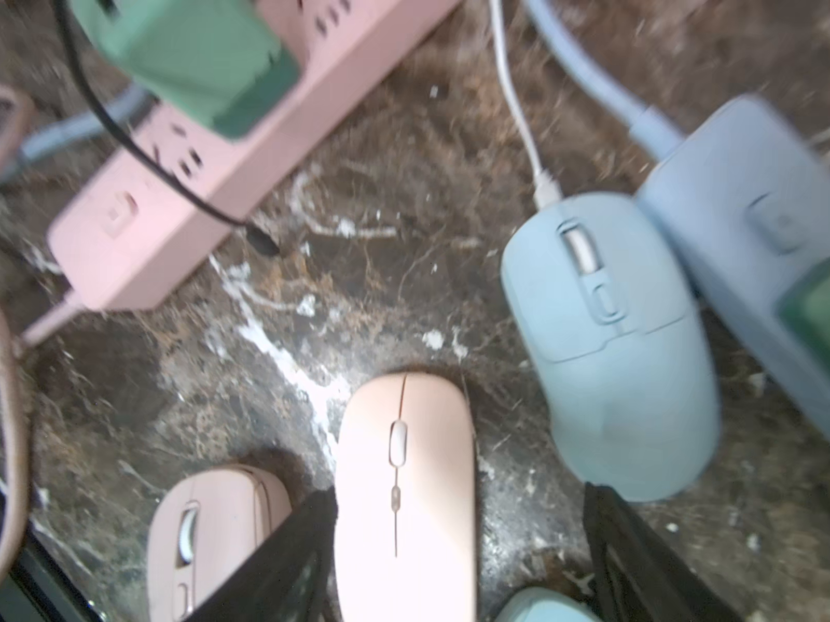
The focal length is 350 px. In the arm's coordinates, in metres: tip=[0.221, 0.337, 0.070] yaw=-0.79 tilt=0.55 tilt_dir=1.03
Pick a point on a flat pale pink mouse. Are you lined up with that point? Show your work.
Flat pale pink mouse: pixel (406, 472)
Going straight down, the gripper lands at: (478, 454)
Gap right in the image ≈ -0.027 m
Gap up in the image ≈ -0.006 m
Image right, in the arm's axes = (cos(yaw), sin(yaw)) = (cos(-0.79), sin(-0.79)) = (0.704, -0.710)
Image up, in the arm's axes = (-sin(yaw), cos(yaw)) = (0.710, 0.704)
Move = gap right × image right + gap up × image up = -0.027 × (0.704, -0.710) + (-0.006) × (0.710, 0.704) = (-0.023, 0.015) m
Goal = tip + move = (0.221, 0.337) + (-0.023, 0.015) = (0.198, 0.352) m
Length of the move = √((-0.023)² + 0.015²) = 0.027 m
Lined up (within 0.02 m)? 0.027 ≥ 0.02, so no
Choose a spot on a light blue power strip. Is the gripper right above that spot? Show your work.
Light blue power strip: pixel (762, 216)
Going straight down, the gripper lands at: (478, 454)
Gap right in the image ≈ 0.093 m
Gap up in the image ≈ 0.080 m
Image right, in the arm's axes = (cos(yaw), sin(yaw)) = (cos(-0.79), sin(-0.79)) = (0.704, -0.710)
Image up, in the arm's axes = (-sin(yaw), cos(yaw)) = (0.710, 0.704)
Move = gap right × image right + gap up × image up = 0.093 × (0.704, -0.710) + 0.080 × (0.710, 0.704) = (0.122, -0.010) m
Goal = tip + move = (0.221, 0.337) + (0.122, -0.010) = (0.343, 0.327) m
Length of the move = √(0.122² + (-0.010)²) = 0.122 m
Lined up (within 0.02 m)? 0.122 ≥ 0.02, so no
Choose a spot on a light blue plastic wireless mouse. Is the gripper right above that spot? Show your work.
Light blue plastic wireless mouse: pixel (611, 351)
Going straight down, the gripper lands at: (478, 454)
Gap right in the image ≈ 0.045 m
Gap up in the image ≈ 0.038 m
Image right, in the arm's axes = (cos(yaw), sin(yaw)) = (cos(-0.79), sin(-0.79)) = (0.704, -0.710)
Image up, in the arm's axes = (-sin(yaw), cos(yaw)) = (0.710, 0.704)
Move = gap right × image right + gap up × image up = 0.045 × (0.704, -0.710) + 0.038 × (0.710, 0.704) = (0.059, -0.005) m
Goal = tip + move = (0.221, 0.337) + (0.059, -0.005) = (0.280, 0.332) m
Length of the move = √(0.059² + (-0.005)²) = 0.059 m
Lined up (within 0.02 m)? 0.059 ≥ 0.02, so no
